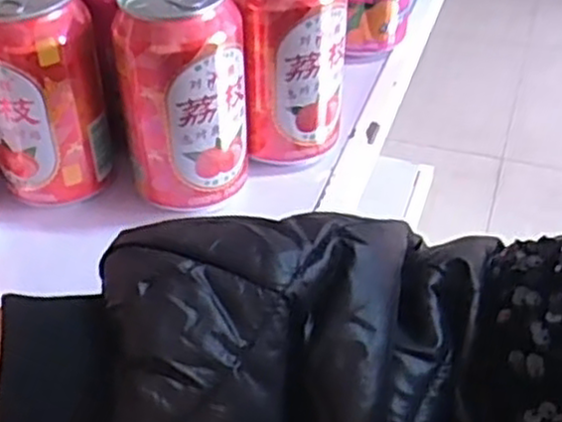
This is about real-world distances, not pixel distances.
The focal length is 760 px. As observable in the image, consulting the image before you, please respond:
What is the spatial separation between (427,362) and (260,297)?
0.213ft

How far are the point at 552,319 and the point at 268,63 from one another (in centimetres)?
21.5

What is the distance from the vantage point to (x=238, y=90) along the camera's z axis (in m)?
0.390

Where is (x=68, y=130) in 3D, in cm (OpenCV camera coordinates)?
(-11.1, -4.2, 39.2)

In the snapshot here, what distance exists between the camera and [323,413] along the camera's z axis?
23.8 centimetres

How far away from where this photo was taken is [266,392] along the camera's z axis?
232 millimetres

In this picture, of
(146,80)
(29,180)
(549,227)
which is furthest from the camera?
(549,227)

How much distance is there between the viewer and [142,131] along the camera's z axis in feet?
1.268

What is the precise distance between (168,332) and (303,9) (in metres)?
0.222

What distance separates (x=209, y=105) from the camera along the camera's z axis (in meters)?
0.376

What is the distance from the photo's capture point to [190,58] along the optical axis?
357mm

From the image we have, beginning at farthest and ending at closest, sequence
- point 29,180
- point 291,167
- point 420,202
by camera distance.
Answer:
point 420,202
point 291,167
point 29,180

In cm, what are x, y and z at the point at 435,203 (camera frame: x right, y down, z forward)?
(34.9, -1.6, 178.7)

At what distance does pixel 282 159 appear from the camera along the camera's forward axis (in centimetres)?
44.5

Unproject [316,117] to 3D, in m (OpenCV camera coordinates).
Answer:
(0.019, -0.052, 0.432)

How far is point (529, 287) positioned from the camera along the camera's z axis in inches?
10.26

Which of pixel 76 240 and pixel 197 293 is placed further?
pixel 76 240

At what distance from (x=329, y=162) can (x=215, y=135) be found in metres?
0.093

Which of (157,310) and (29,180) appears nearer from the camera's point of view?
(157,310)

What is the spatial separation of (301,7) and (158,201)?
12.5 cm

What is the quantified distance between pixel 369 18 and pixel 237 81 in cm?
18.6

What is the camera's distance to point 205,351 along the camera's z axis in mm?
227

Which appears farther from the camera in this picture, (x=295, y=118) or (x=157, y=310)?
(x=295, y=118)
